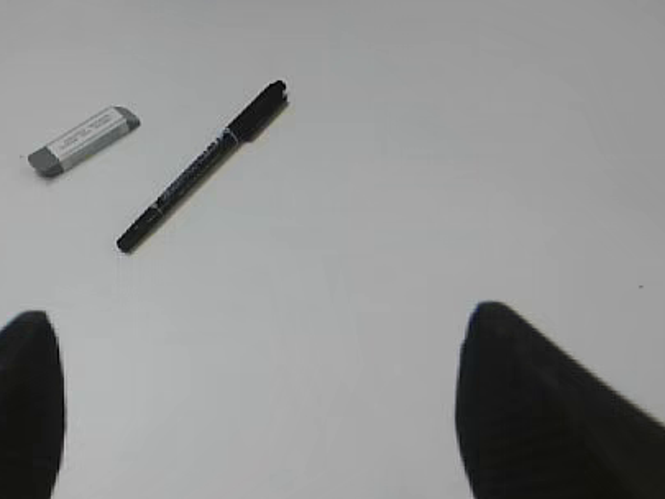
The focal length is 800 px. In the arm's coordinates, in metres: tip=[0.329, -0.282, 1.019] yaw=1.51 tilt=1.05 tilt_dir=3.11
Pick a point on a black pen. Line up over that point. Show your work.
Black pen: pixel (245, 127)
Going straight down, the gripper lands: below the image
Error right in the image ≈ -0.014 m
Error up in the image ≈ 0.248 m
Image right, in the arm's axes = (cos(yaw), sin(yaw)) = (cos(1.51), sin(1.51)) = (0.061, 0.998)
Image up, in the arm's axes = (-sin(yaw), cos(yaw)) = (-0.998, 0.061)
Move = error right · image right + error up · image up = -0.014 · (0.061, 0.998) + 0.248 · (-0.998, 0.061) = (-0.248, 0.001) m
Goal = tip + move = (0.329, -0.282) + (-0.248, 0.001) = (0.081, -0.281) m
Distance to move = √((-0.248)² + 0.001²) = 0.248 m
Lined up already (within 0.02 m)? 0.248 ≥ 0.02, so no
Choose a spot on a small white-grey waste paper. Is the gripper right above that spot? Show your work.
Small white-grey waste paper: pixel (114, 122)
Going straight down, the gripper lands: below the image
Error right in the image ≈ -0.087 m
Error up in the image ≈ 0.251 m
Image right, in the arm's axes = (cos(yaw), sin(yaw)) = (cos(1.51), sin(1.51)) = (0.061, 0.998)
Image up, in the arm's axes = (-sin(yaw), cos(yaw)) = (-0.998, 0.061)
Move = error right · image right + error up · image up = -0.087 · (0.061, 0.998) + 0.251 · (-0.998, 0.061) = (-0.256, -0.072) m
Goal = tip + move = (0.329, -0.282) + (-0.256, -0.072) = (0.073, -0.354) m
Distance to move = √((-0.256)² + (-0.072)²) = 0.266 m
Lined up (within 0.02 m)? 0.266 ≥ 0.02, so no
